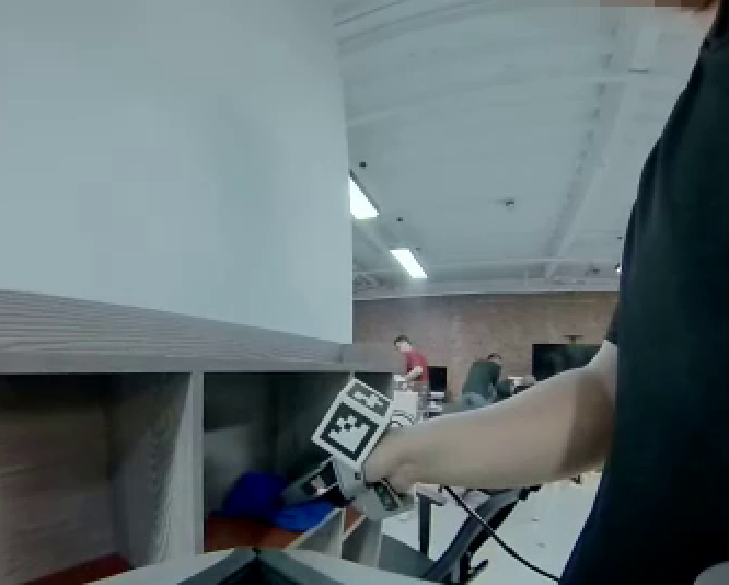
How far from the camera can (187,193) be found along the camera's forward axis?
15.35 inches

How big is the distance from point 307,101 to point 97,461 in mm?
857

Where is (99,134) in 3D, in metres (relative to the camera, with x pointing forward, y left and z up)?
(0.279, 0.258, 0.190)

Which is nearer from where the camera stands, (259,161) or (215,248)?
(215,248)

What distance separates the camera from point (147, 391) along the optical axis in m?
0.21

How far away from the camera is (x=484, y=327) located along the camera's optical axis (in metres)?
5.34

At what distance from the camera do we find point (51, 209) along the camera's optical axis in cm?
22.1

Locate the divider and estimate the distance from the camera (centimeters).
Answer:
[158, 465], 19.7 centimeters

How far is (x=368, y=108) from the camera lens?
2265 mm

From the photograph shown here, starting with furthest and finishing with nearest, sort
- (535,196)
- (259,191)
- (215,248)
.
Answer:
(535,196)
(259,191)
(215,248)

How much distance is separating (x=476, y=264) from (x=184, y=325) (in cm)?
507.1

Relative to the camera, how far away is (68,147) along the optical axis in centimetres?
24.4

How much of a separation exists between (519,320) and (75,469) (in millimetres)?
5774

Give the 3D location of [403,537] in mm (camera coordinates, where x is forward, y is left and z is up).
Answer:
(2146, -421, -1809)

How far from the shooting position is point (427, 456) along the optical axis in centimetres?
35.4

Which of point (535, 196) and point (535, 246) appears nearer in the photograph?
point (535, 196)

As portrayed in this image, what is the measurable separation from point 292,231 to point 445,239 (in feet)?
13.38

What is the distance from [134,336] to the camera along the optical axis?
10.57 inches
